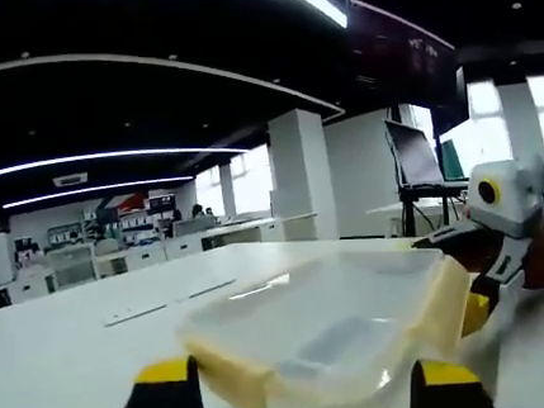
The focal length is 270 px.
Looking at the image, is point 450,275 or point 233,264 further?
point 233,264

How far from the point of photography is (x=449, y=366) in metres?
0.072

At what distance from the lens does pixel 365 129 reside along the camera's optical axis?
4837 mm

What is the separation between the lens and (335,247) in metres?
0.751

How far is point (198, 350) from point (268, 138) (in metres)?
5.754

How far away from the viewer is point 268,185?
18.983 feet

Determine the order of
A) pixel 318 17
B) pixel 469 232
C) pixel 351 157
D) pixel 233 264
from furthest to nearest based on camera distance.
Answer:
pixel 351 157 → pixel 318 17 → pixel 233 264 → pixel 469 232

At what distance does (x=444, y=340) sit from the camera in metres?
0.090

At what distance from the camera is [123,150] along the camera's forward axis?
467.9cm

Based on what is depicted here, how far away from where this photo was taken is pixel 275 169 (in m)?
4.861

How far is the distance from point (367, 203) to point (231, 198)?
2.975 meters

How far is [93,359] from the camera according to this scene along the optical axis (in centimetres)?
24.0

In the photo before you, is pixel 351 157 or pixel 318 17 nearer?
pixel 318 17

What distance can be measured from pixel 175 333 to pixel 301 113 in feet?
15.306

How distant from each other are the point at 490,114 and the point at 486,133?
1.194 ft

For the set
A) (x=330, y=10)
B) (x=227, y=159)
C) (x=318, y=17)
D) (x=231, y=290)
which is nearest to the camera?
(x=231, y=290)

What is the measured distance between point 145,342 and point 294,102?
471.4 centimetres

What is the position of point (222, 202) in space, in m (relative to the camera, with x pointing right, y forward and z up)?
(-1.138, 6.094, 0.058)

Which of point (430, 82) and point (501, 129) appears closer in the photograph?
point (430, 82)

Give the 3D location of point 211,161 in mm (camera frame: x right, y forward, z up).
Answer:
(-1452, 6207, 1022)

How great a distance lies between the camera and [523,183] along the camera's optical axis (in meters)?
0.162

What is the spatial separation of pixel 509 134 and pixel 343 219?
3.602m

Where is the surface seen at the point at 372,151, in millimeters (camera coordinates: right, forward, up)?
(1860, 4756, 1036)
